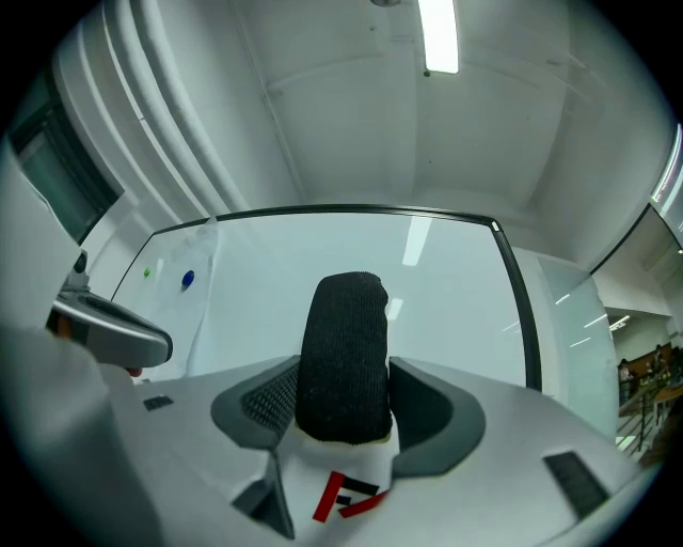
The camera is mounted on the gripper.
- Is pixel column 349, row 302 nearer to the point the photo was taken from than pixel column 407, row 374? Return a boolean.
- False
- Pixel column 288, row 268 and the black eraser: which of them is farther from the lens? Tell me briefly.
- Pixel column 288, row 268, I'd say.
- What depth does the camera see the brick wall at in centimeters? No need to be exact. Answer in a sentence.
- I can't answer that: there isn't a brick wall in the photo.
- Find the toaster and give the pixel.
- No toaster in view, so I can't say.
